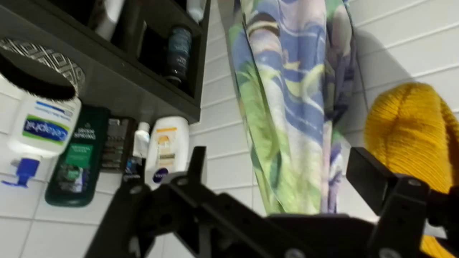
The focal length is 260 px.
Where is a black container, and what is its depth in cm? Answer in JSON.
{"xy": [116, 143], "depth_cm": 63.9}
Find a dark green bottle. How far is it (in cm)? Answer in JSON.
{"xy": [78, 156], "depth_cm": 55.9}
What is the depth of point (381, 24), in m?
0.50
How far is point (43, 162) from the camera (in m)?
0.55
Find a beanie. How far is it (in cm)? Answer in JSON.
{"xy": [410, 134], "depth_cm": 26.1}
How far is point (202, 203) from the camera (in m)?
0.09
